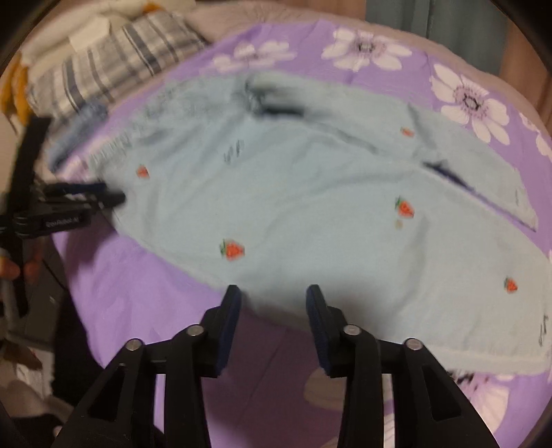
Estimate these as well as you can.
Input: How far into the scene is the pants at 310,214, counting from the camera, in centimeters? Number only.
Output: 14.8
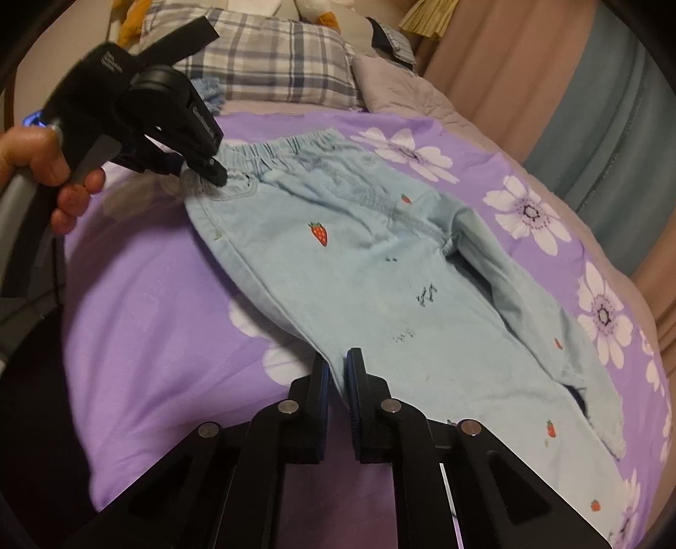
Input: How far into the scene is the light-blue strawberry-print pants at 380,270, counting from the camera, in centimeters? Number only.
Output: 19.8
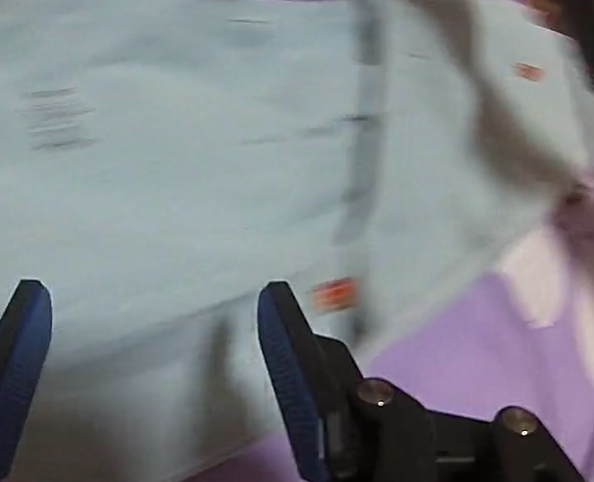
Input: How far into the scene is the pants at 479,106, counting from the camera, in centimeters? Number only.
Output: 29.8
